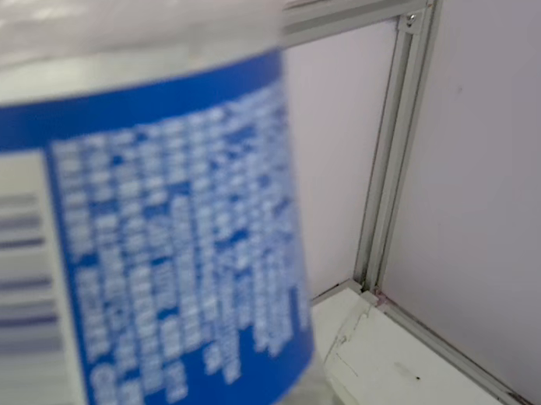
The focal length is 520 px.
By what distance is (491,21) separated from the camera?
62.1cm

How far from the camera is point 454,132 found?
69.5 cm

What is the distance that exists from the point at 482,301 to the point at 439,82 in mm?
265

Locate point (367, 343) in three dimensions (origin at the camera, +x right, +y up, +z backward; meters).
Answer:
(0.113, -0.168, -0.726)

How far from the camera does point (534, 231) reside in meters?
0.667

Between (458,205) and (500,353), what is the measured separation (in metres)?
0.184

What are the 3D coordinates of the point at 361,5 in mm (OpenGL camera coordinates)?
(87, 193, -578)

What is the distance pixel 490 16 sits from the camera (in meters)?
0.621

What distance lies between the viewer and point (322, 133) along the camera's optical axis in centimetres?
65.7

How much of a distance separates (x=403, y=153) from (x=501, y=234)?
14.3 centimetres

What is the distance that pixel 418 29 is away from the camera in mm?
655

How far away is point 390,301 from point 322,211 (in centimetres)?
21.5

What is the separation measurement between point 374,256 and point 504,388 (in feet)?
0.705

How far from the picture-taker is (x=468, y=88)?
0.665 m

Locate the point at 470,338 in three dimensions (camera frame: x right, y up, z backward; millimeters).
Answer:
(249, -166, -776)

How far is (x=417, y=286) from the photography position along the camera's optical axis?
0.814m

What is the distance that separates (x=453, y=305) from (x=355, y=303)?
0.404 feet

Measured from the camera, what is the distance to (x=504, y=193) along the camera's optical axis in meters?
0.675
